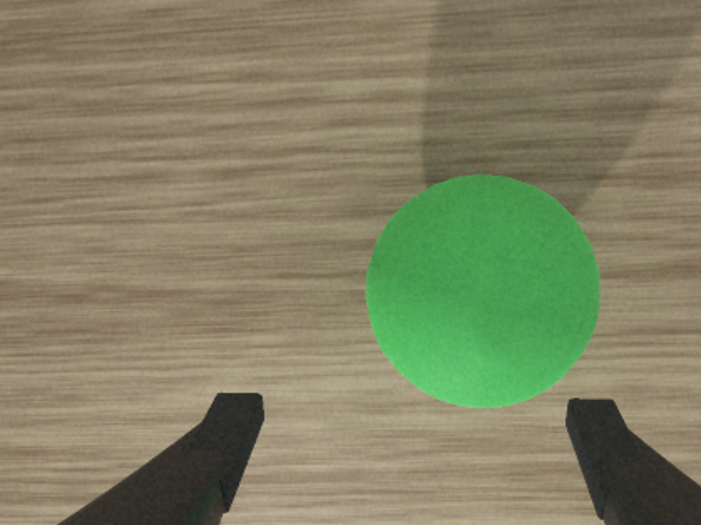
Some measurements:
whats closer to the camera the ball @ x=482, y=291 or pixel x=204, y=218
The ball @ x=482, y=291
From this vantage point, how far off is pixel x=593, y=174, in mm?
About 190mm
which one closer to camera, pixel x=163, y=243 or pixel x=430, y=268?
Pixel x=430, y=268
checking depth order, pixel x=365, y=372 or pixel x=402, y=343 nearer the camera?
Pixel x=402, y=343
